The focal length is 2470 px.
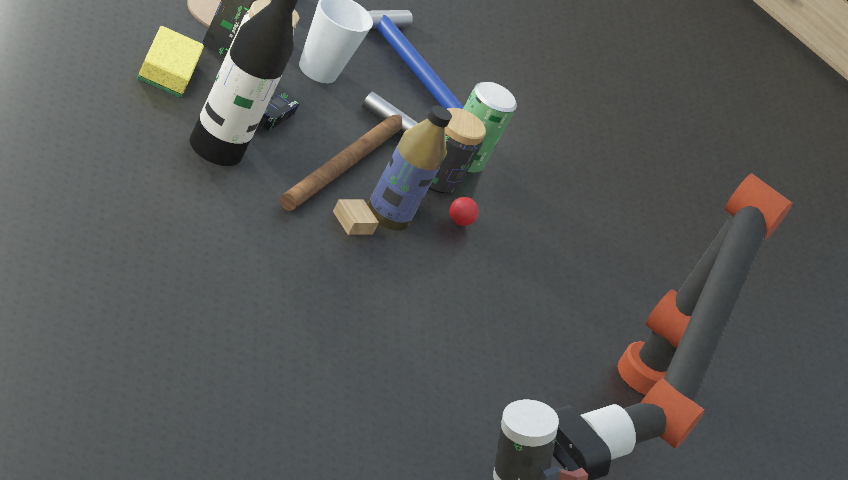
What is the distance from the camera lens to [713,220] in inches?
146.96

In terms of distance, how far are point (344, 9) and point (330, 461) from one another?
2.870 ft

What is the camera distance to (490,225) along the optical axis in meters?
3.467

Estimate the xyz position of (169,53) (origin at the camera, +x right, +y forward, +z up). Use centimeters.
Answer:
(-35.0, 339.9, 25.6)

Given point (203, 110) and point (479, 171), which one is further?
point (479, 171)

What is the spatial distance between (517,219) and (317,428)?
0.650 meters

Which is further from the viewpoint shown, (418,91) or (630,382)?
(418,91)

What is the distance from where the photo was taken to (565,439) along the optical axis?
2.951 meters

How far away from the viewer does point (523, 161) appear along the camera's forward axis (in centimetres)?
363.5

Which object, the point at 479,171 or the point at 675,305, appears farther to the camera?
the point at 479,171

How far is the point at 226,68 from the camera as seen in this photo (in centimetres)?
324.0

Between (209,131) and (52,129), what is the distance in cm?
21.0

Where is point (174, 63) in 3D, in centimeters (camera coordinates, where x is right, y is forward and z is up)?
(-34.2, 338.5, 24.2)

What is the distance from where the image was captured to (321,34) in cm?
352.1

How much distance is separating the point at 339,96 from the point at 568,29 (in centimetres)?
58.5

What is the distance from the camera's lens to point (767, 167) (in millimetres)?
3929

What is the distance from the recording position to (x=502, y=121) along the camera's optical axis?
3495 mm
